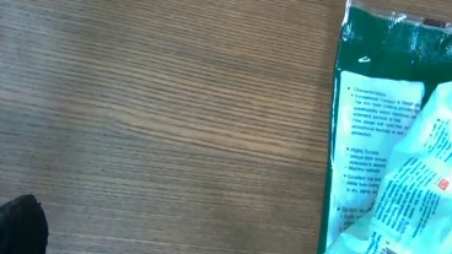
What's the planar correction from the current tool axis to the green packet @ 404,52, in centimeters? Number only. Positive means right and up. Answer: (9.4, -2.4)
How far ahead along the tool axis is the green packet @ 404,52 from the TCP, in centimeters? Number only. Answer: 16.0
